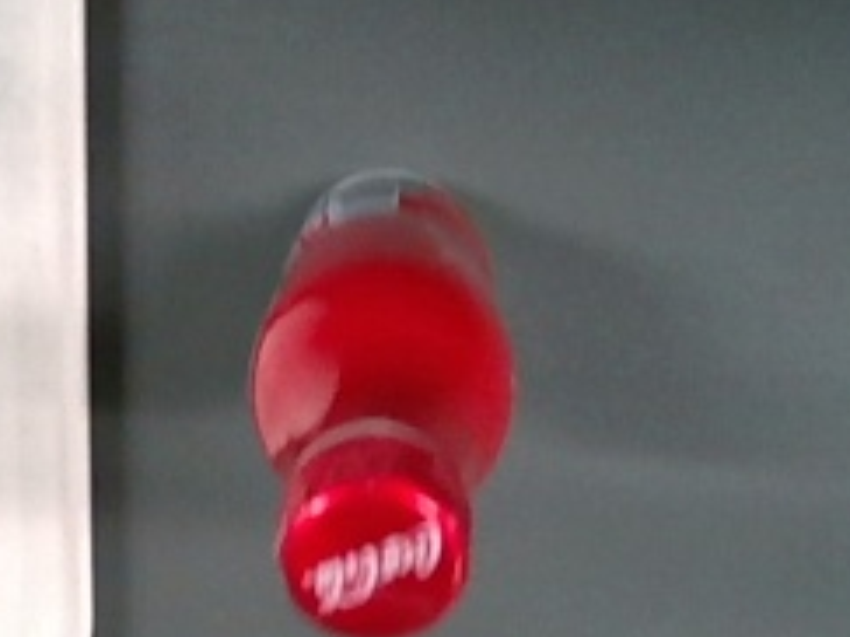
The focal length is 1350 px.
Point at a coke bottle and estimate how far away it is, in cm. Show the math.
Location: (383, 351)
Endpoints: (253, 406), (512, 406)
Size in the image = 512 - 253 = 259 px
Actual size ≈ 4.9 cm
Distance from the camera = focal length × actual size / size in the image = 1350 × 4.9 / 259 = 25.5 cm
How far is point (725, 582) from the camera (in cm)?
38.9
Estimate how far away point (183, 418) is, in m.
0.381
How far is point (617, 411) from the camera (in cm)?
37.5
